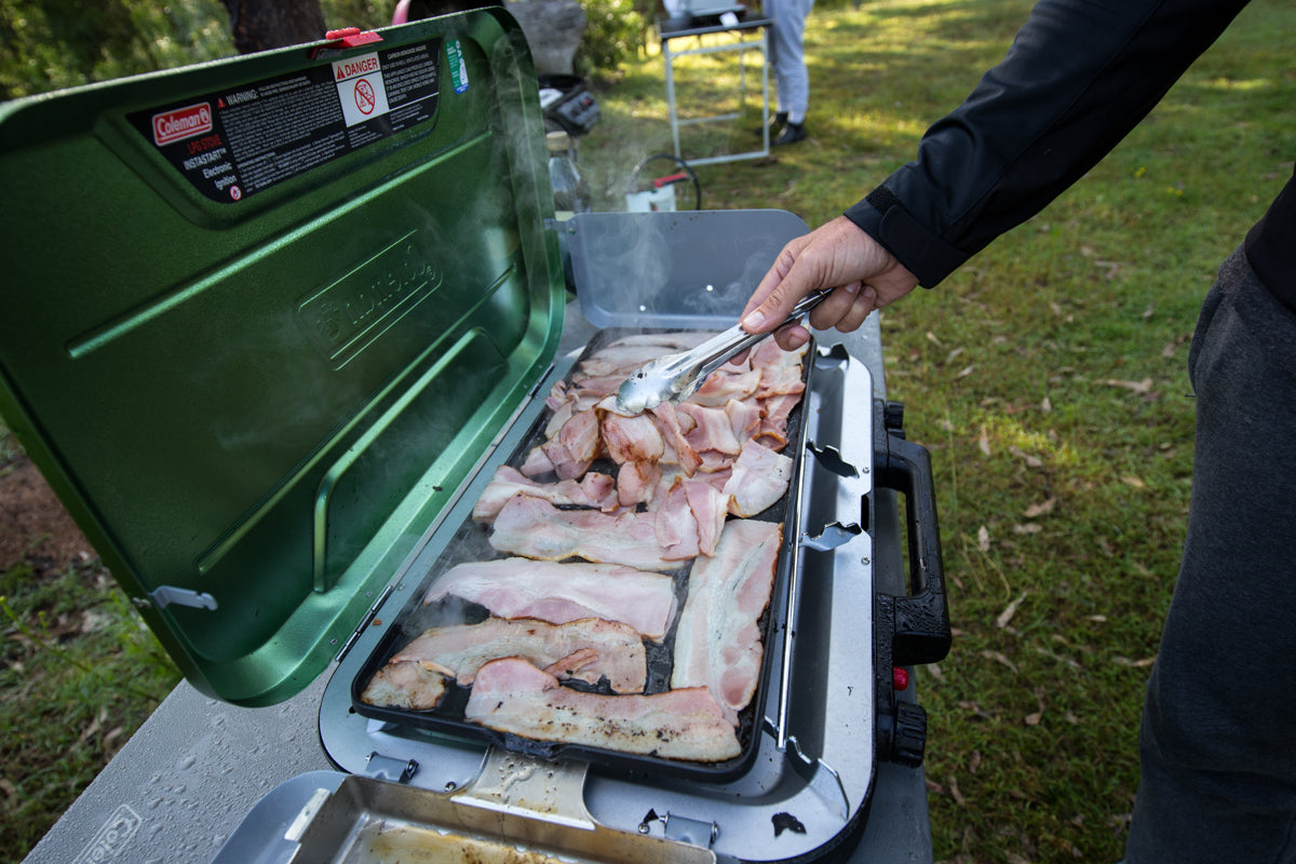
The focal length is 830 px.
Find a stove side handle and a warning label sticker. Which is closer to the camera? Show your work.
Stove side handle: pixel (925, 547), depth ≈ 66.5 cm
Warning label sticker: pixel (293, 119), depth ≈ 55.8 cm
Depths: 55.8 < 66.5
Answer: warning label sticker
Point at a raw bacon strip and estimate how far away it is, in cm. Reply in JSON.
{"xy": [598, 715], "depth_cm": 53.5}
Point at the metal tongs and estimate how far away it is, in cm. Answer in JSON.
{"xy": [694, 364], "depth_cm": 75.1}
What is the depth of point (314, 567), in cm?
60.2
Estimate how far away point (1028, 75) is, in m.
0.630
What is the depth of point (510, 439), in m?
0.801
